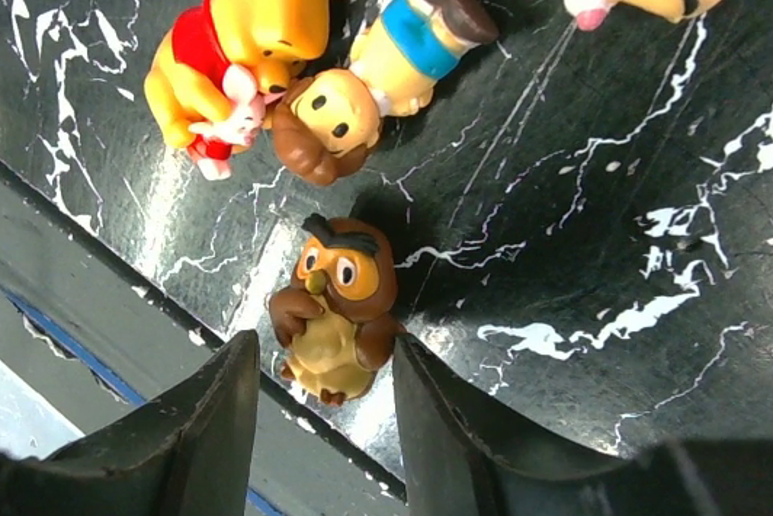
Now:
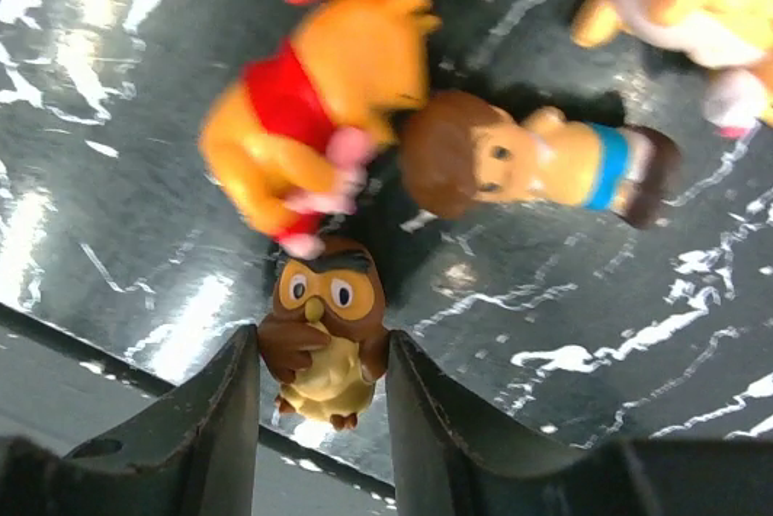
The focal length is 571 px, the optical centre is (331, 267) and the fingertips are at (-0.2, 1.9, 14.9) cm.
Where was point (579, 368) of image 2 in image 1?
[551, 353]
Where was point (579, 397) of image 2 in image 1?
[554, 388]
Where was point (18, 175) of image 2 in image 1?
[81, 117]
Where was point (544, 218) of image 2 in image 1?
[475, 159]
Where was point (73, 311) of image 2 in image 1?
[124, 238]
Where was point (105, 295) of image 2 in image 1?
[142, 225]
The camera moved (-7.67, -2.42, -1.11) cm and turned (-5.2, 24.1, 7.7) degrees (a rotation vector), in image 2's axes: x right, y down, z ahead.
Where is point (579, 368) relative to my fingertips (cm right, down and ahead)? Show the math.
In image 1: (551, 353)
Lens distortion: small
Corrected for the turn = (551, 353) rotated by (5.2, -24.1, -7.7) degrees = (306, 284)
Shift in x = 306 − 579 = -273 px
Pixels from centre = 306 − 331 = -25 px
Depth = (focal length × move right − pixels from centre × move ahead) / shift = (571 × (-7.67) − (-25) × (-1.11)) / (-273) = (-4379.57 − 27.75) / (-273) = -4407.32 / (-273) = 16.1 cm
Right of the camera = (x − centre x) × depth / focal length = (579 − 331) × 16.1 / 571 = 7.0 cm
Down from the camera = (y − centre y) × depth / focal length = (368 − 267) × 16.1 / 571 = 2.8 cm
Offset = (right, down, depth) − fingertips = (7.0, 2.8, 16.1) − (-0.2, 1.9, 14.9) = (7.2, 0.9, 1.2) cm
Between the fingers? no
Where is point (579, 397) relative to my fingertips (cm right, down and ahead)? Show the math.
In image 1: (554, 388)
Lens distortion: small
Corrected for the turn = (554, 388) rotated by (5.2, -24.1, -7.7) degrees = (312, 315)
Shift in x = 312 − 579 = -267 px
Pixels from centre = 312 − 331 = -19 px
Depth = (focal length × move right − pixels from centre × move ahead) / shift = (571 × (-7.67) − (-19) × (-1.11)) / (-267) = (-4379.57 − 21.09) / (-267) = -4400.66 / (-267) = 16.5 cm
Right of the camera = (x − centre x) × depth / focal length = (579 − 331) × 16.5 / 571 = 7.2 cm
Down from the camera = (y − centre y) × depth / focal length = (397 − 267) × 16.5 / 571 = 3.8 cm
Offset = (right, down, depth) − fingertips = (7.2, 3.8, 16.5) − (-0.2, 1.9, 14.9) = (7.4, 1.9, 1.6) cm
Between the fingers? no
